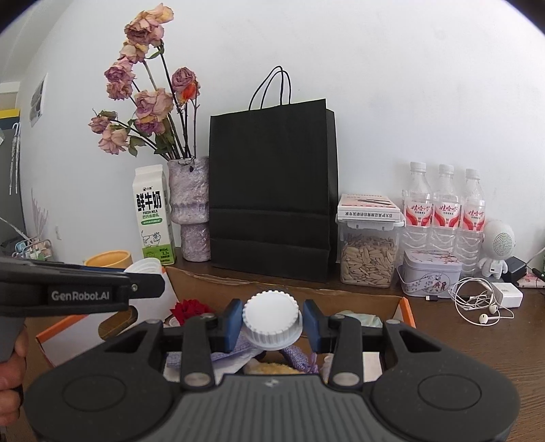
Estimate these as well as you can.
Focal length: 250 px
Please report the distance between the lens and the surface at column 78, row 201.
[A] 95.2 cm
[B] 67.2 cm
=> A
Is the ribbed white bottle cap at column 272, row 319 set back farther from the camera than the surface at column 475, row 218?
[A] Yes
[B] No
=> B
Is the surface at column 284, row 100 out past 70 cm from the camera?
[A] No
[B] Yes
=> A
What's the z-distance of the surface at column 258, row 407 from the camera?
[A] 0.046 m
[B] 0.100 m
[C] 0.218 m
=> A
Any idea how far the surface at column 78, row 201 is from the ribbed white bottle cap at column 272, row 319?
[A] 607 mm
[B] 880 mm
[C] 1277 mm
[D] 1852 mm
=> C
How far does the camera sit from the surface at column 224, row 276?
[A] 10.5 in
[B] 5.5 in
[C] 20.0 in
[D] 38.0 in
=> C
